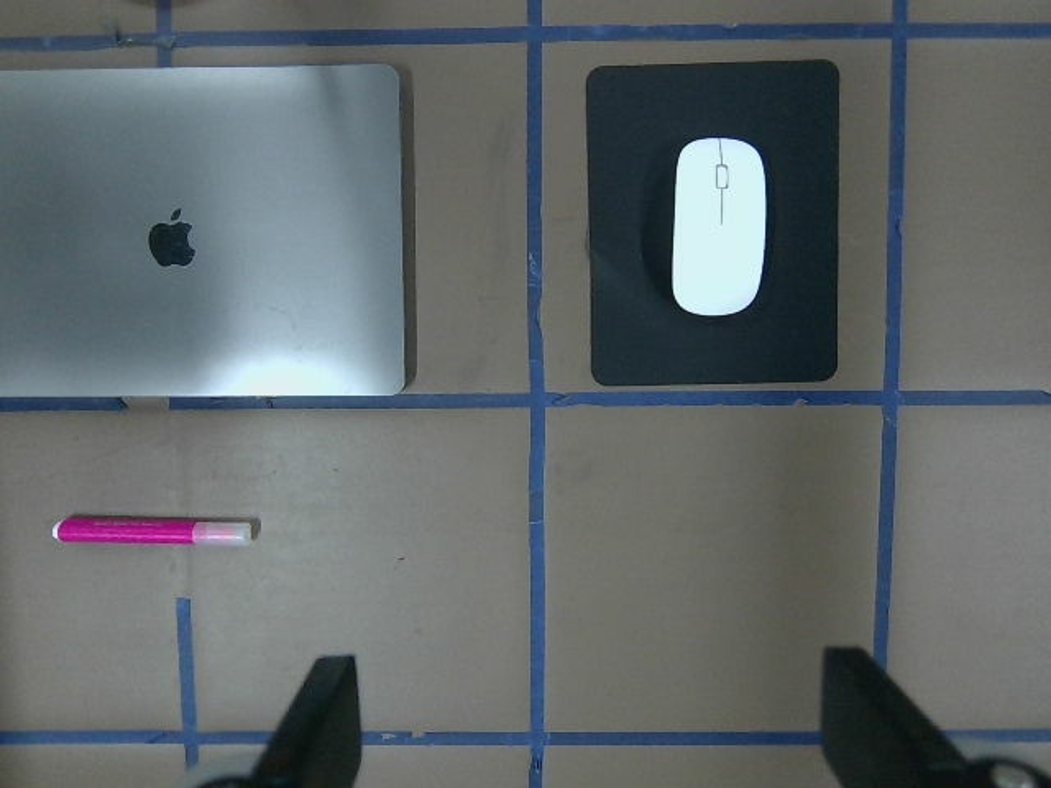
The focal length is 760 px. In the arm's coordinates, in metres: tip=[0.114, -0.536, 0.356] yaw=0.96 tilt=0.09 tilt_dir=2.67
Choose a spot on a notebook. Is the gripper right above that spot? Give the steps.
Notebook: pixel (202, 220)
Spot straight below the gripper: (555, 467)
Offset right in the image ≈ -0.229 m
Offset up in the image ≈ 0.169 m
Image right, in the arm's axes = (cos(yaw), sin(yaw)) = (cos(0.96), sin(0.96)) = (0.574, 0.819)
Image up, in the arm's axes = (-sin(yaw), cos(yaw)) = (-0.819, 0.574)
Move = offset right × image right + offset up × image up = -0.229 × (0.574, 0.819) + 0.169 × (-0.819, 0.574) = (-0.270, -0.091) m
New position = tip + move = (0.114, -0.536) + (-0.270, -0.091) = (-0.156, -0.627) m
Distance to move = √((-0.270)² + (-0.091)²) = 0.285 m
Lined up (within 0.02 m)? 0.285 ≥ 0.02, so no
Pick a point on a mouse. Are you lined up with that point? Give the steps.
Mouse: pixel (720, 176)
Spot straight below the gripper: (555, 467)
Offset right in the image ≈ 0.107 m
Offset up in the image ≈ 0.187 m
Image right, in the arm's axes = (cos(yaw), sin(yaw)) = (cos(0.96), sin(0.96)) = (0.574, 0.819)
Image up, in the arm's axes = (-sin(yaw), cos(yaw)) = (-0.819, 0.574)
Move = offset right × image right + offset up × image up = 0.107 × (0.574, 0.819) + 0.187 × (-0.819, 0.574) = (-0.092, 0.195) m
New position = tip + move = (0.114, -0.536) + (-0.092, 0.195) = (0.022, -0.341) m
Distance to move = √((-0.092)² + 0.195²) = 0.216 m
Lined up (within 0.02 m)? 0.216 ≥ 0.02, so no
